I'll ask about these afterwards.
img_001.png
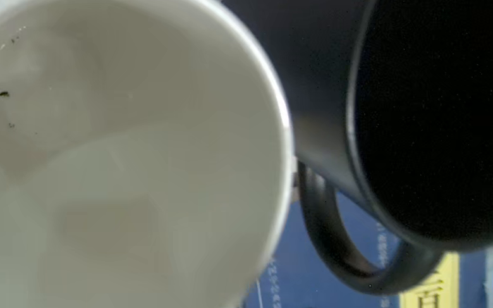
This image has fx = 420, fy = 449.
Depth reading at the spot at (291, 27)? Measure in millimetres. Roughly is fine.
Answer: 121 mm.
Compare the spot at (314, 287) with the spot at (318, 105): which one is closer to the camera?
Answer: The spot at (318, 105).
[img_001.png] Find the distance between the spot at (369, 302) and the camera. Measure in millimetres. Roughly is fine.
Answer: 279 mm.
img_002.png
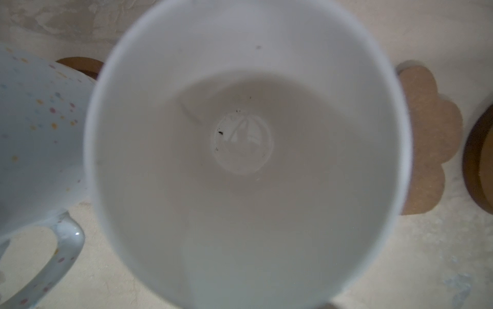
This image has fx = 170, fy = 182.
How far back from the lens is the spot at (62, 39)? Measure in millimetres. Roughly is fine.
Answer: 149 mm.
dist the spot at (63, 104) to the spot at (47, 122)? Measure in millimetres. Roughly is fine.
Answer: 12 mm.
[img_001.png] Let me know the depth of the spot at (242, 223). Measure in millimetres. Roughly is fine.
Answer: 105 mm.
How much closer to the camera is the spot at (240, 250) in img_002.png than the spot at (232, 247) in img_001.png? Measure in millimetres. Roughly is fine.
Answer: 38 mm.
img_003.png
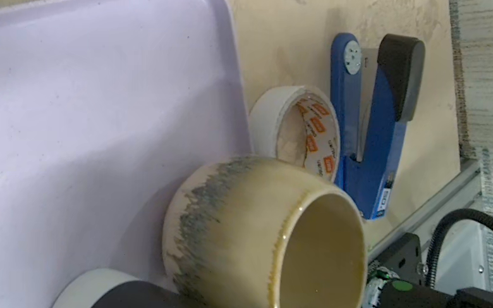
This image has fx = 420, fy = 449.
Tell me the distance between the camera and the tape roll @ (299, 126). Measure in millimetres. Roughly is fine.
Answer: 400 mm.
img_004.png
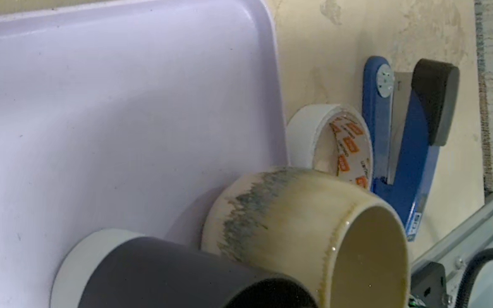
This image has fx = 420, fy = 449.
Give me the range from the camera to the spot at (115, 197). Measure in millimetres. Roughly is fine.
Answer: 237 mm.
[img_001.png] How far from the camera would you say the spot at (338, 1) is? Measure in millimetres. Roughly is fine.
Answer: 108 mm.
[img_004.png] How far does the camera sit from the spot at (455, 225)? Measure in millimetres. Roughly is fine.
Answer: 630 mm.
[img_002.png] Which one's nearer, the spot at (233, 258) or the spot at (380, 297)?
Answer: The spot at (233, 258).
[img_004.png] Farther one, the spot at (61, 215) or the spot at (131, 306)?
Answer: The spot at (61, 215).
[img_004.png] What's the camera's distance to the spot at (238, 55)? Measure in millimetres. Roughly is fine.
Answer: 309 mm.
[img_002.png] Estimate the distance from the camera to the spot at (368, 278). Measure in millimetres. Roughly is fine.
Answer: 168 mm.
